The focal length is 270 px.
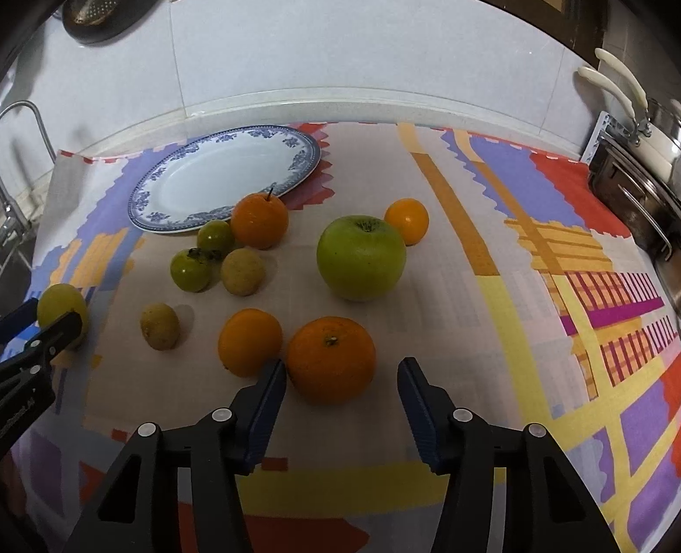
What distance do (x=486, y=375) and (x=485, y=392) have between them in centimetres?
1.1

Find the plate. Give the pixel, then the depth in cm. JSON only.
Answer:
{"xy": [224, 183], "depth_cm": 24.1}

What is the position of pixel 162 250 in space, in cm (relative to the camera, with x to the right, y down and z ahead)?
(-14.8, -2.4, 18.7)

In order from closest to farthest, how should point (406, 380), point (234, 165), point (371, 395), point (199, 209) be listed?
point (406, 380), point (371, 395), point (199, 209), point (234, 165)

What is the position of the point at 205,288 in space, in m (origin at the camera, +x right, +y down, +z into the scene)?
(-0.090, 0.007, 0.164)

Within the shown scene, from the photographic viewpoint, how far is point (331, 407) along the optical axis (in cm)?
12.2

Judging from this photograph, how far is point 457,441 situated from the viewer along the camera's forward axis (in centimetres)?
6.3

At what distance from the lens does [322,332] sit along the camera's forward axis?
4.40 inches

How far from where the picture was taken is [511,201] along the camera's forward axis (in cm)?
24.9

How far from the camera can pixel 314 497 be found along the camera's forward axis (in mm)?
92

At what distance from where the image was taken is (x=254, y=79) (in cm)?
28.1

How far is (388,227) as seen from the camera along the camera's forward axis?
0.464 feet

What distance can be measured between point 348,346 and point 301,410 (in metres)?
0.045

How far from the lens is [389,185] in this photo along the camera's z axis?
0.244 m

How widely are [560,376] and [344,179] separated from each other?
9.75 inches

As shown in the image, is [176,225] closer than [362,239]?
No

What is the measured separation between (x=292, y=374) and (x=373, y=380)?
0.045m

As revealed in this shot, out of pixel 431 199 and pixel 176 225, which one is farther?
pixel 431 199
